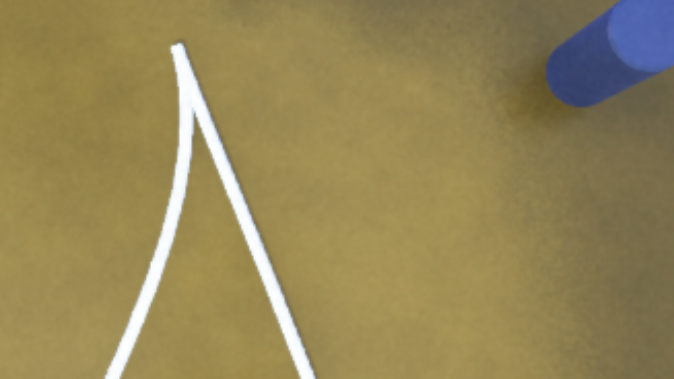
Q1. Between the point at column 594, row 293 and the cylinder @ column 619, row 50, which is nearer the lens? Answer in a sentence.
A1. It looks like the cylinder @ column 619, row 50 is nearer.

Q2. Let me know the depth of the point at column 405, row 211. Tell me briefly.
A2. 0.411 m.

Q3. Please report the distance between the lens and the point at column 167, row 307. Answer in a sentence.
A3. It's about 0.397 m away.

Q4. Could you estimate how far the point at column 431, row 213 is from the camera? Tell me briefly.
A4. Approximately 0.412 m.

Q5. In this picture, how far from the camera is the point at column 625, row 277? Tell me briefly.
A5. Around 0.418 m.

Q6. Let me know the depth of the point at column 15, row 99. Tell me briefly.
A6. Depth: 0.399 m.

Q7. Can you tell if the point at column 50, row 235 is more than 0.2 m away from the camera? Reply YES or NO.
A7. YES

Q8. Compute the norm of the vector from the point at column 167, row 307 to the cylinder @ column 619, row 50. Answer in a sentence.
A8. That's roughly 0.207 m.

